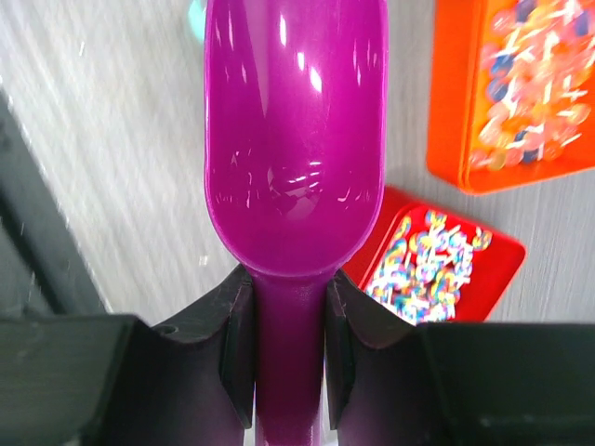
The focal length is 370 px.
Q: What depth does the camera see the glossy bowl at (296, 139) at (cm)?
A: About 13cm.
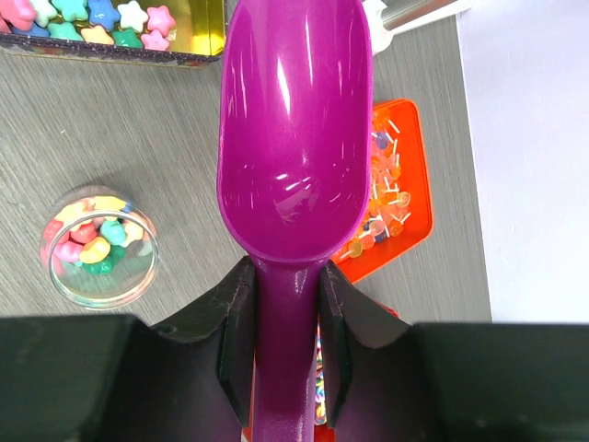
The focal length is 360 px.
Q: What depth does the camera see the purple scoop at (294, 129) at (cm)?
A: About 14cm.
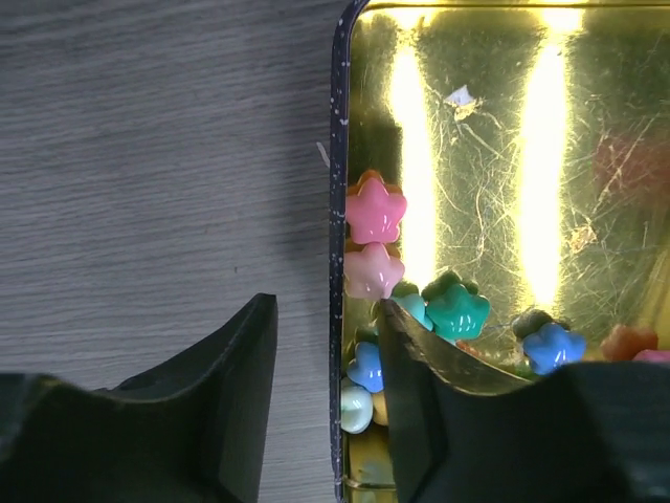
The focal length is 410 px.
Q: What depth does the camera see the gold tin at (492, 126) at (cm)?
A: About 14cm.
